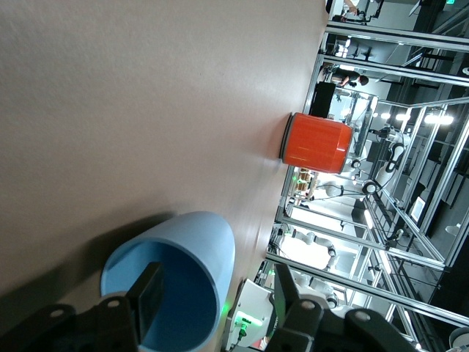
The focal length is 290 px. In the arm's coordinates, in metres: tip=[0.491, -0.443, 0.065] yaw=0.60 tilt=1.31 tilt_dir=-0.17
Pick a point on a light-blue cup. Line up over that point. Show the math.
Light-blue cup: at (193, 243)
Spot straight below the gripper: (215, 285)
Gap right in the picture ≈ 0.015 m, ignoring height (the point only appears left of the landing spot because of the viewpoint)
Gap up in the picture ≈ 0.013 m
Picture right, in the arm's axes = (cos(yaw), sin(yaw)) = (cos(0.60), sin(0.60)) = (0.825, 0.565)
Picture up, in the arm's axes = (-sin(yaw), cos(yaw)) = (-0.565, 0.825)
Move = gap right * picture right + gap up * picture up = 0.015 * (0.825, 0.565) + 0.013 * (-0.565, 0.825) = (0.005, 0.019) m
New position = tip + move = (0.491, -0.443) + (0.005, 0.019) = (0.496, -0.424) m
Distance to move = sqrt(0.005^2 + 0.019^2) = 0.01965 m
Lined up before moving (within 0.02 m)? 0.01965 < 0.02, so yes
